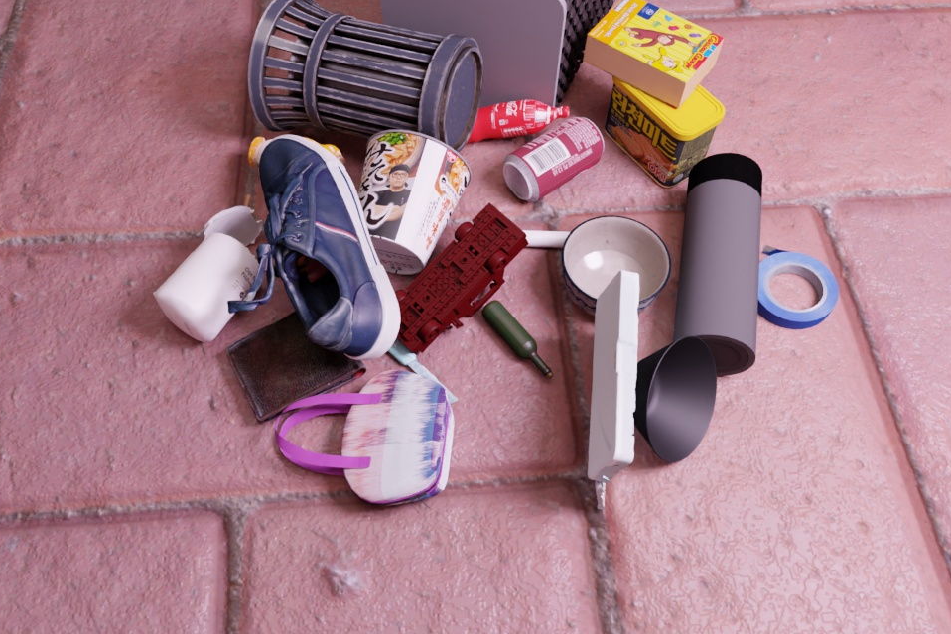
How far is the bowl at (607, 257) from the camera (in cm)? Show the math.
Edge pixels: (562, 265), (670, 265)
Real size ≈ 11.7 cm
Size in the image = 670 − 562 = 108 px
Focal length ≈ 910 px
Depth = focal length × real size ÷ size in the image = 910 × 11.7 ÷ 108 = 98.6 cm
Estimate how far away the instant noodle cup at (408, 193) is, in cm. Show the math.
Edge pixels: (409, 130), (409, 275)
Real size ≈ 16.0 cm
Size in the image = 275 − 130 = 145 px
Depth = focal length × real size ÷ size in the image = 910 × 16.0 ÷ 145 = 100.4 cm
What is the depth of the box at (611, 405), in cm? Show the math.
Edge pixels: (614, 277), (603, 510)
Real size ≈ 22.2 cm
Size in the image = √((614 − 603)² + (510 − 277)²) = 233 px
Depth = focal length × real size ÷ size in the image = 910 × 22.2 ÷ 233 = 86.7 cm
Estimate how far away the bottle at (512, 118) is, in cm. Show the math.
Edge pixels: (473, 124), (569, 110)
Real size ≈ 11.6 cm
Size in the image = √((569 − 473)² + (124 − 110)²) = 97 px
Depth = focal length × real size ÷ size in the image = 910 × 11.6 ÷ 97 = 108.8 cm
